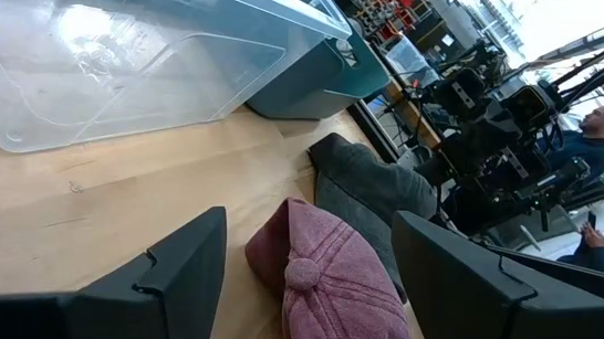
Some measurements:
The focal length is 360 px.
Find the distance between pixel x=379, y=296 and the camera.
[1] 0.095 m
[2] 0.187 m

[2]

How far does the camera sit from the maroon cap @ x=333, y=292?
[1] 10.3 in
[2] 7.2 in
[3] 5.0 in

[2]

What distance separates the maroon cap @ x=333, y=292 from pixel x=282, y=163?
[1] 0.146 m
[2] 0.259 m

[2]

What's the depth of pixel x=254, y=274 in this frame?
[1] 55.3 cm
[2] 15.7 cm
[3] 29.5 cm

[3]

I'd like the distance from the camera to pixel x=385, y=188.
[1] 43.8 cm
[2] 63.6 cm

[1]

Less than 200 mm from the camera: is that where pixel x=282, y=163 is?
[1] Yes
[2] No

[2]

